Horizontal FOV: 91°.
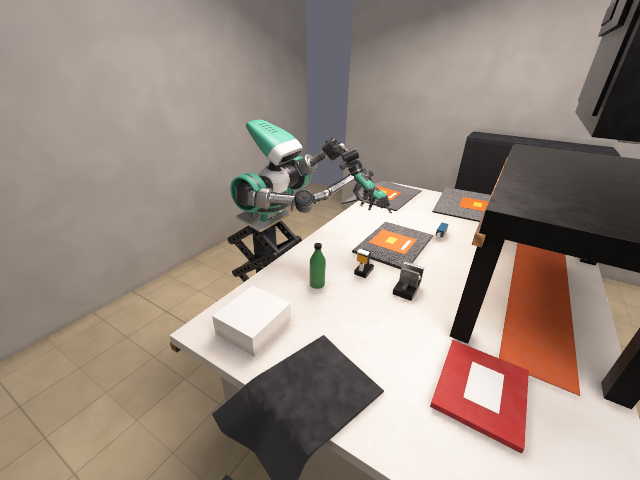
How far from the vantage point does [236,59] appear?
2.836 m

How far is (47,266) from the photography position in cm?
204.1

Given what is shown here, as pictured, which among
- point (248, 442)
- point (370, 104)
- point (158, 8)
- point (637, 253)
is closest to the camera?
point (637, 253)

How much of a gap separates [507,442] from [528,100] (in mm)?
2808

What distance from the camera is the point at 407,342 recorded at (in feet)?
3.949

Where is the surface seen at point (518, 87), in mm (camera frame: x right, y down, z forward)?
(1683, -1293, 2688)

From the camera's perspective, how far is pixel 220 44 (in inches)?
104.65

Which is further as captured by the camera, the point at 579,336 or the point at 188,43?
the point at 188,43

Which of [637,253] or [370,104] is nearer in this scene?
[637,253]

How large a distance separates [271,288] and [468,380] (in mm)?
865

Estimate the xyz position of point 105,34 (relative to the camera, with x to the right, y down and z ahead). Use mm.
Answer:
(-1327, -1271, 1961)

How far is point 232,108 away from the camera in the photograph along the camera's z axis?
295.0 cm

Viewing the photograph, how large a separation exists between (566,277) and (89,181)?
287.6 cm

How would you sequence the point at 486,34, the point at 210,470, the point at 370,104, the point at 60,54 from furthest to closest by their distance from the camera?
the point at 370,104 → the point at 486,34 → the point at 60,54 → the point at 210,470

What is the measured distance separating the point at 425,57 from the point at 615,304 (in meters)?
2.673

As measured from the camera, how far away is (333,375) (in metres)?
1.058

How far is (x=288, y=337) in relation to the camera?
1.212m

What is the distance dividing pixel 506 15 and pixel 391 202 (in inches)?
71.08

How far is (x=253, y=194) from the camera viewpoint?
5.007 ft

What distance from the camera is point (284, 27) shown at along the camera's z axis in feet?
10.581

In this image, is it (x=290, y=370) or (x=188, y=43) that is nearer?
(x=290, y=370)

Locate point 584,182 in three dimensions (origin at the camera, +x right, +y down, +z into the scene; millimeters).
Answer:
(989, -215, 1185)

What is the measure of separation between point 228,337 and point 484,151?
2606mm
